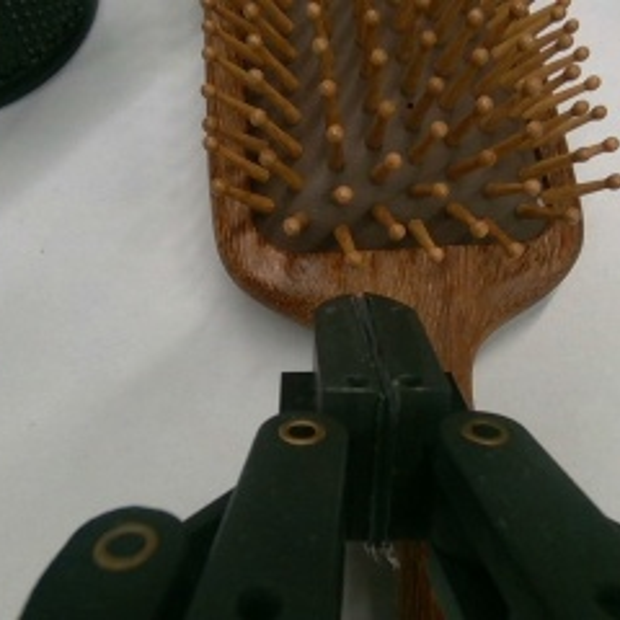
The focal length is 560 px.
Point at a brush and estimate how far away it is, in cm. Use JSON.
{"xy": [399, 107], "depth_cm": 11.5}
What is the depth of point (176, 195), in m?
0.135
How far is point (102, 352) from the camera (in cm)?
12.1
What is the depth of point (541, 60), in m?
0.113
